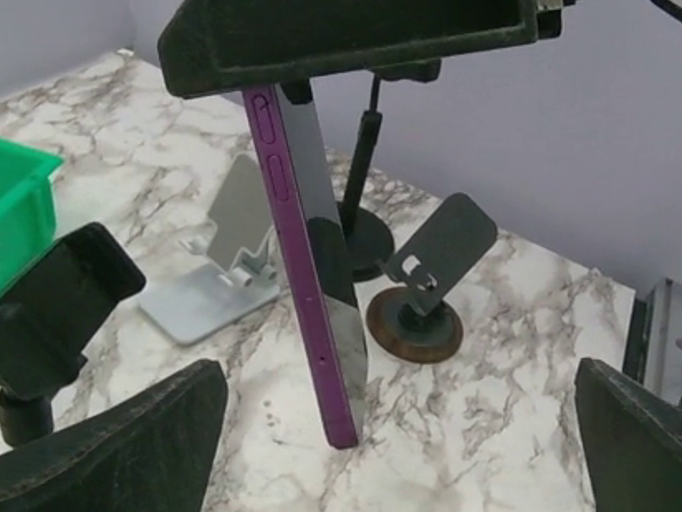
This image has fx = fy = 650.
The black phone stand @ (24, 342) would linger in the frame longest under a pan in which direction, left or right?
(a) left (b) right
a
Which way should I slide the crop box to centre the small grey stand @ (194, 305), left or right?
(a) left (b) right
a
